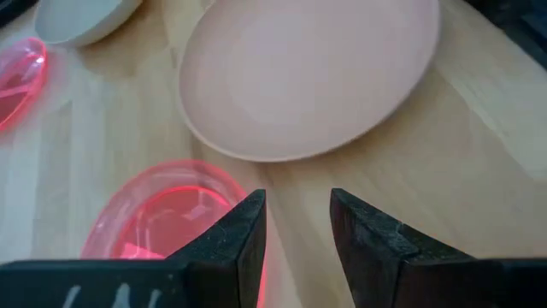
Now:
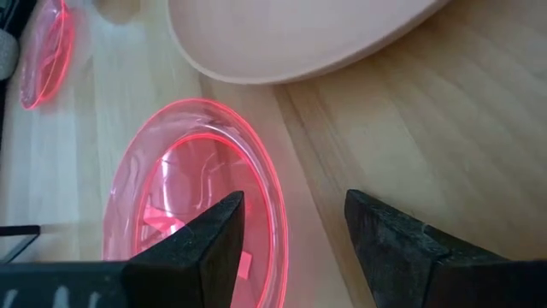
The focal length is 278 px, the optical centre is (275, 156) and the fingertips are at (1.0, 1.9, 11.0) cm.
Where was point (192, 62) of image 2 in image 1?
[196, 133]
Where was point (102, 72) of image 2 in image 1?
[84, 118]
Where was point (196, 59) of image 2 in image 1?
[200, 131]
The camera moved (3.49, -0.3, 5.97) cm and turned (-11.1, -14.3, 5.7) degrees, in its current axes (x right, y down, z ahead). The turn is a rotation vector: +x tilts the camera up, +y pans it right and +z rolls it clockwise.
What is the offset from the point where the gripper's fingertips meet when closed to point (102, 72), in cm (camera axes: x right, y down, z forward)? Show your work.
Same point in image 1: (84, 118)
Lens distortion: small
Corrected for the turn = (84, 118) rotated by (11.1, 14.3, -5.7) degrees = (163, 84)
Disparity in x = 163 - 102 = 61 px
Pixels from centre = 163 - 275 = -112 px
Depth = (focal length * move right - pixels from centre * move ahead) / disparity = (278 * 3.49 - (-112) * 5.97) / 61 = (970.22 - (-668.64)) / 61 = 1638.86 / 61 = 26.9 cm
Right of the camera ≈ -16.9 cm
Down from the camera ≈ -8.3 cm
From the fingertips = (right, down, depth) - fingertips = (-16.9, -8.3, 26.9) - (1.0, 1.9, 11.0) = (-17.9, -10.2, 15.9) cm
Is that point where the fingertips would close? no
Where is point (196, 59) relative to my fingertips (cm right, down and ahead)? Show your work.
Same point in image 1: (200, 131)
Lens distortion: small
Corrected for the turn = (200, 131) rotated by (11.1, 14.3, -5.7) degrees = (265, 81)
Disparity in x = 265 - 196 = 69 px
Pixels from centre = 265 - 275 = -10 px
Depth = (focal length * move right - pixels from centre * move ahead) / disparity = (278 * 3.49 - (-10) * 5.97) / 69 = (970.22 - (-59.7)) / 69 = 1029.92 / 69 = 14.9 cm
Right of the camera = (x - centre x) * depth / focal length = (196 - 275) * 14.9 / 278 = -4.2 cm
Down from the camera = (y - centre y) * depth / focal length = (59 - 156) * 14.9 / 278 = -5.2 cm
From the fingertips = (right, down, depth) - fingertips = (-4.2, -5.2, 14.9) - (1.0, 1.9, 11.0) = (-5.2, -7.1, 3.9) cm
Is that point where the fingertips would close? no
